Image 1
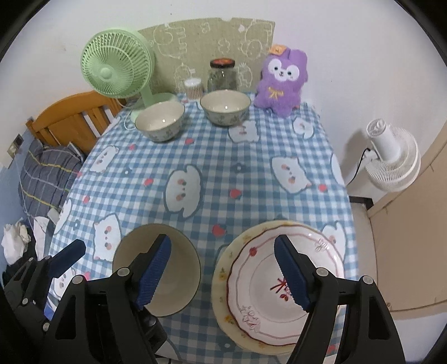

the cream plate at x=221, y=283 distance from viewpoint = 0.209 meters
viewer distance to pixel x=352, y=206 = 1.077 meters
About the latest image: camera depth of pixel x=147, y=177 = 0.354 meters
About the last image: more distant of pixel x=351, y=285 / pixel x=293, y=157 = pixel x=293, y=157
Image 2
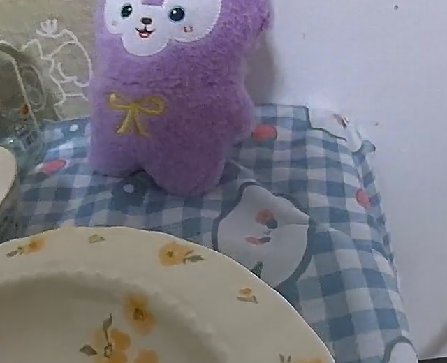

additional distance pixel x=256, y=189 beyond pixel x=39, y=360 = 0.187 meters
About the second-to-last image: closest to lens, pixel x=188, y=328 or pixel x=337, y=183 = pixel x=188, y=328
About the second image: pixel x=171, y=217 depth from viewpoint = 0.309 meters
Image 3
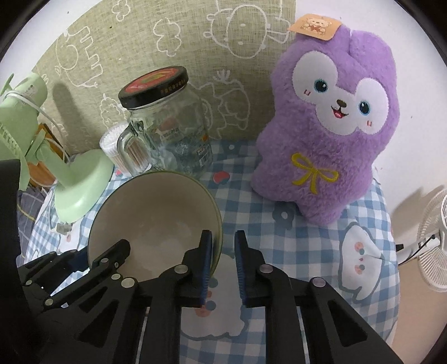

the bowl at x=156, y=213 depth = 0.172 meters
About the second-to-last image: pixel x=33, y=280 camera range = 0.144 meters
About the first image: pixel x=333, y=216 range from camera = 0.295 meters
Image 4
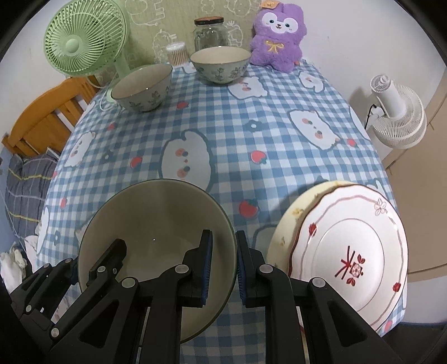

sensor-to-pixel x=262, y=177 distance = 0.220 meters
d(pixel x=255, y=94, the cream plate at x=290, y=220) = 0.265 meters
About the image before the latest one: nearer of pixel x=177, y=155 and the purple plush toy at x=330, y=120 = the purple plush toy at x=330, y=120
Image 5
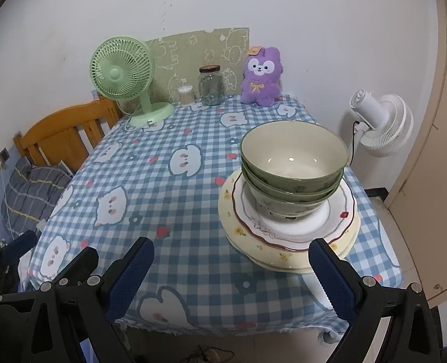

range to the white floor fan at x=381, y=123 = 0.535 meters
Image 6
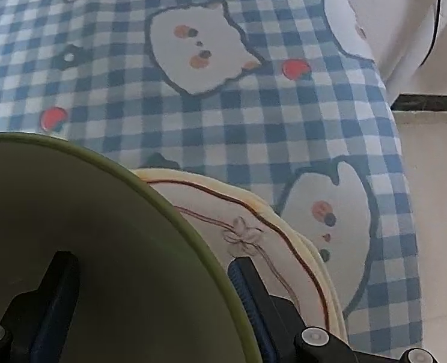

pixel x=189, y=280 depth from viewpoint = 0.081 meters
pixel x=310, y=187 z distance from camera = 0.242 meters
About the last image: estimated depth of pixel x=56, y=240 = 0.104 meters
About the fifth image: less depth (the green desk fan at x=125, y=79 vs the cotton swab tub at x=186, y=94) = the green desk fan
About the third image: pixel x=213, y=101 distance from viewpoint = 0.208 meters
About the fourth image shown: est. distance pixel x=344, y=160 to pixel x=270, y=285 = 0.256 meters
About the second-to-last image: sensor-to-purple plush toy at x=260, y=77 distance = 0.562 meters
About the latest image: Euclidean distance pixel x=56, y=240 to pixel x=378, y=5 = 0.782 meters
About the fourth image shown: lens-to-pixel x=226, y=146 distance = 0.245 meters
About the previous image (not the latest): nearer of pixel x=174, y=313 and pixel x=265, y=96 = pixel x=174, y=313
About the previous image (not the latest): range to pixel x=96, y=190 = 0.382 meters
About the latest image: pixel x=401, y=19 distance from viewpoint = 0.706 meters
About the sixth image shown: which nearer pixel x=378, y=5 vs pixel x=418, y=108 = pixel x=378, y=5
